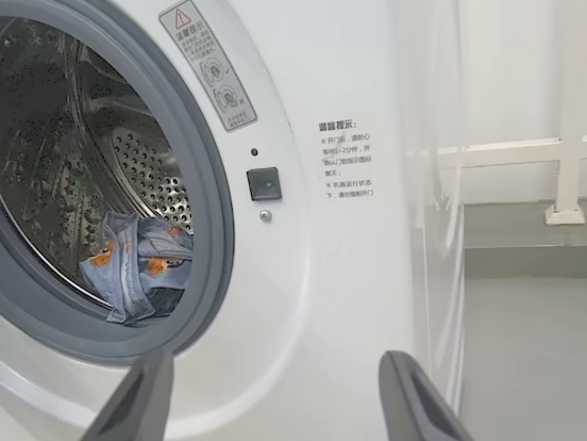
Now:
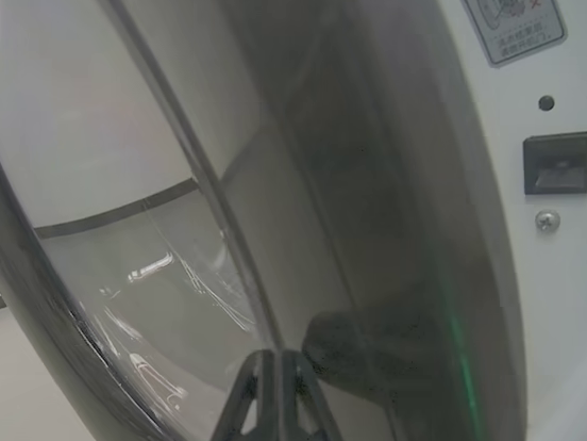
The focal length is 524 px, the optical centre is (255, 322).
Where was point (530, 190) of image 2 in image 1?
[254, 198]
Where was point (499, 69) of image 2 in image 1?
[230, 133]
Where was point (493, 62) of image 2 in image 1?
[227, 130]
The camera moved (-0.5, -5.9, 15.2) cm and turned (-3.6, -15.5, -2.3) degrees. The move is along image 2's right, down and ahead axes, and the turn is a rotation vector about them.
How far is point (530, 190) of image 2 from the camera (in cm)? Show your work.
Same point in image 1: (254, 198)
Lens distortion: small
Corrected for the turn = (254, 198) rotated by (3.6, 15.5, 2.3) degrees = (407, 160)
Disparity in x = 407 - 530 = -123 px
Pixels from centre = 407 - 255 = 152 px
Depth = (focal length * move right - pixels from centre * move ahead) / disparity = (524 * (-0.5) - 152 * 15.2) / (-123) = (-262 - 2310.4) / (-123) = -2572.4 / (-123) = 20.9 cm
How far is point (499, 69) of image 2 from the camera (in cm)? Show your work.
Same point in image 1: (230, 133)
Lens distortion: small
Corrected for the turn = (230, 133) rotated by (3.6, 15.5, 2.3) degrees = (384, 91)
Disparity in x = 384 - 499 = -115 px
Pixels from centre = 384 - 255 = 129 px
Depth = (focal length * move right - pixels from centre * move ahead) / disparity = (524 * (-0.5) - 129 * 15.2) / (-115) = (-262 - 1960.8) / (-115) = -2222.8 / (-115) = 19.3 cm
